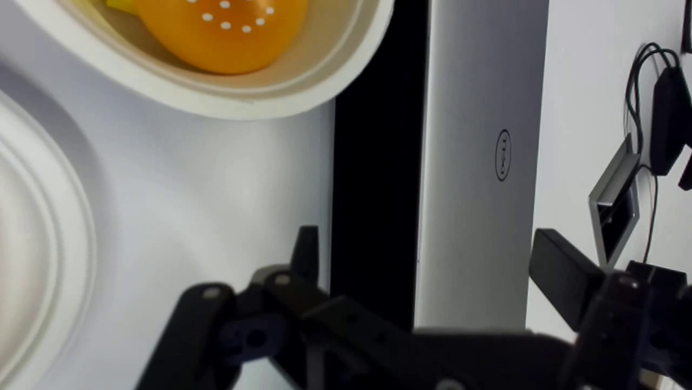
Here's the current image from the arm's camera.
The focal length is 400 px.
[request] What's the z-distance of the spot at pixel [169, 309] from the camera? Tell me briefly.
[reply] 183 millimeters, roughly.
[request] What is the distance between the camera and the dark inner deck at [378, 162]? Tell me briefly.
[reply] 208 millimeters.
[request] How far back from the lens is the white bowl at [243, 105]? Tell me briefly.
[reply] About 138 millimeters.
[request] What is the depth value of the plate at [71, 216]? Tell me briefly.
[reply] Its depth is about 144 millimeters.
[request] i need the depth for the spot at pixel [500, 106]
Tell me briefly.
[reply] Depth: 263 millimeters.
